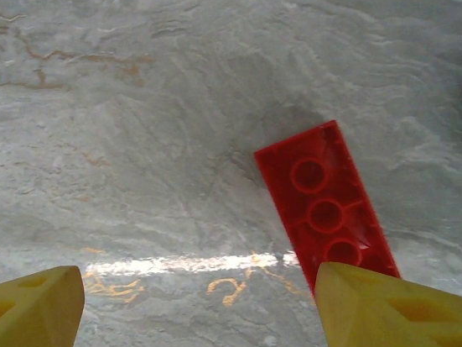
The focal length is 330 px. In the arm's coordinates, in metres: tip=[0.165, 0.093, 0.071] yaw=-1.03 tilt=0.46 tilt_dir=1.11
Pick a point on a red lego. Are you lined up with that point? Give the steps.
Red lego: at (308, 169)
Where the gripper would land: (233, 225)
Gap right in the image: about 0.032 m
Gap up in the image: about 0.028 m
Image right, in the arm's axes = (cos(yaw), sin(yaw)) = (cos(-1.03), sin(-1.03)) = (0.515, -0.857)
Image up, in the arm's axes = (-sin(yaw), cos(yaw)) = (0.857, 0.515)
Move = gap right * image right + gap up * image up = 0.032 * (0.515, -0.857) + 0.028 * (0.857, 0.515) = (0.040, -0.013) m
New position = tip + move = (0.165, 0.093) + (0.040, -0.013) = (0.205, 0.080) m
Distance to move = sqrt(0.040^2 + (-0.013)^2) = 0.042 m
Lined up (within 0.02 m)? 0.042 >= 0.02, so no
